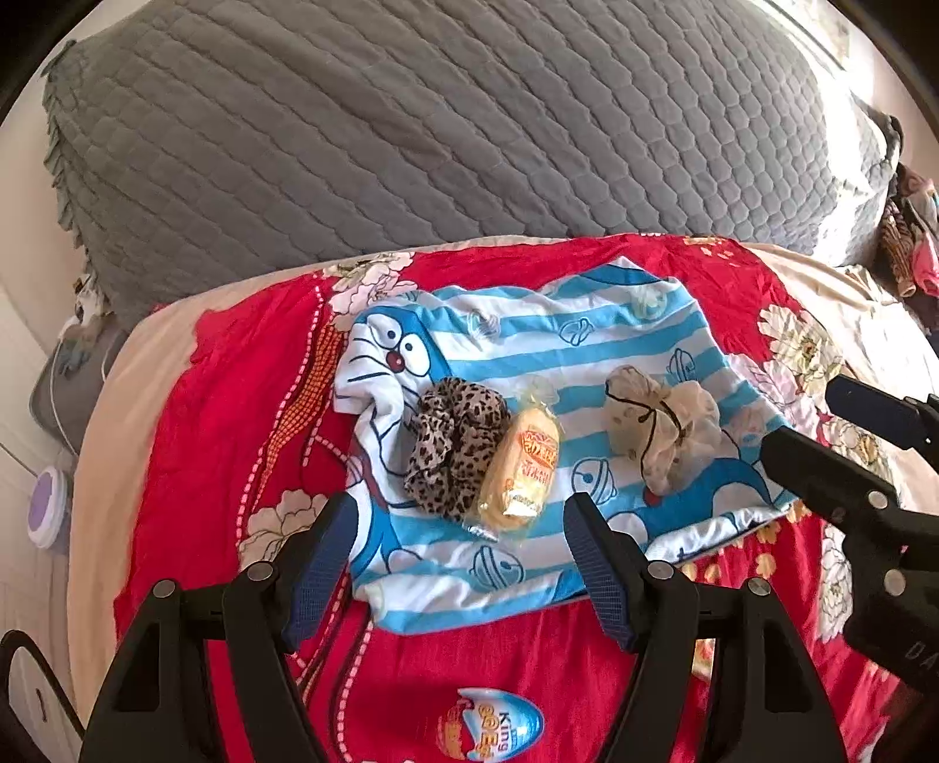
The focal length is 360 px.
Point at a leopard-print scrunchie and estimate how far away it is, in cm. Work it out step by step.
Position in the image: (461, 422)
Edges: (433, 513), (473, 383)
Apparent size = sqrt((473 - 433)**2 + (513 - 383)**2) = 136 px
True size ~ 9.7 cm
Depth = focal length * true size / apparent size = 360 * 9.7 / 136 = 25.7 cm
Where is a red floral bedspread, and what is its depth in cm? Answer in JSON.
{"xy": [249, 446], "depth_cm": 26.5}
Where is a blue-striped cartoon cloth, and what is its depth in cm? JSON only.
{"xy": [425, 573], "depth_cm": 18.4}
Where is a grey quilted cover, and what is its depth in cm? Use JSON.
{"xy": [226, 141], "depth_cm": 29.9}
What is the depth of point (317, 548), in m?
0.084
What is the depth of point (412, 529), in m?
0.233
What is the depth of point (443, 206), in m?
0.441
